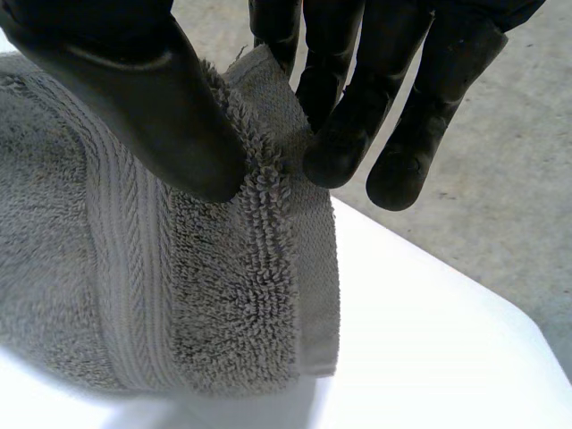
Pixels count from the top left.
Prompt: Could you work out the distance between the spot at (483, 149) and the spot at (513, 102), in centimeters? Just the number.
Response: 8.4

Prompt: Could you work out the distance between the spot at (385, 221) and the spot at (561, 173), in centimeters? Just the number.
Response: 28.9

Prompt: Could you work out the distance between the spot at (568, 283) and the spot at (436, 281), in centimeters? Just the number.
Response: 24.0

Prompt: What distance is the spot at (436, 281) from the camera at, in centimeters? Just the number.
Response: 57.4

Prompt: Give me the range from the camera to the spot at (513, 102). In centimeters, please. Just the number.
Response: 56.2

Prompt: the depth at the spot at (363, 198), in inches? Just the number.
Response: 27.0

